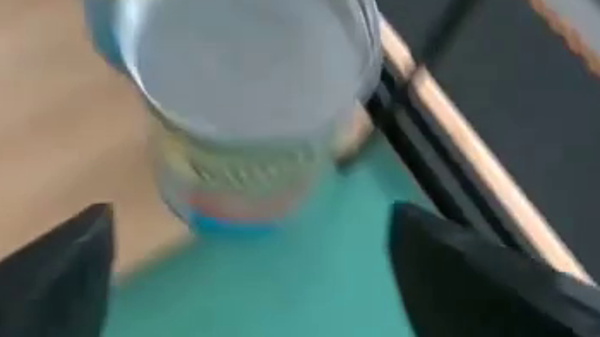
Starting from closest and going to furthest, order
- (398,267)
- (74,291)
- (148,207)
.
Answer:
(74,291) → (398,267) → (148,207)

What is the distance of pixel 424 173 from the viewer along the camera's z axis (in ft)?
0.96

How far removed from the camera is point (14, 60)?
0.789 ft

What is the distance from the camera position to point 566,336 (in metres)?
0.07

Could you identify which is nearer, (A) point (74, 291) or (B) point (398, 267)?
(A) point (74, 291)

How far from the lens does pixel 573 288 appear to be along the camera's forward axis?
0.257 ft

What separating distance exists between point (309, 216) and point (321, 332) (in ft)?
0.18

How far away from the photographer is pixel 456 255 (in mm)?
88

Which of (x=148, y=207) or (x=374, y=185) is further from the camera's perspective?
(x=374, y=185)

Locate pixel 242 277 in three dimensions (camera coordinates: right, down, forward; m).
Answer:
(-0.028, 0.052, 0.267)

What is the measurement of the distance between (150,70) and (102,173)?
0.339 feet

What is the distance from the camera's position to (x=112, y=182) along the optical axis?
0.755ft

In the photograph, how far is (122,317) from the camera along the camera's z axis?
251 mm

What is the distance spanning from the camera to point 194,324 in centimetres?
25.6

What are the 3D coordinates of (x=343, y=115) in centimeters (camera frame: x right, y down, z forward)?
(1.1, -1.4, 15.1)

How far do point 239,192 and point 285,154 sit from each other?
0.03 meters

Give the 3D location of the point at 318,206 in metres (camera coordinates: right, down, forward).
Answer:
(0.008, 0.019, 0.286)

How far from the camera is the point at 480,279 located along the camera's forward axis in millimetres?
83

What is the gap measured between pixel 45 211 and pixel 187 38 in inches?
4.68

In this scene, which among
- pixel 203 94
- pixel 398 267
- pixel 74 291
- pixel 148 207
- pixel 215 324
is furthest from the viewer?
pixel 215 324

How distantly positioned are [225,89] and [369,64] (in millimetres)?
41

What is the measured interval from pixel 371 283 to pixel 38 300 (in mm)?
224

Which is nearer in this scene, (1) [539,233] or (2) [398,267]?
(2) [398,267]
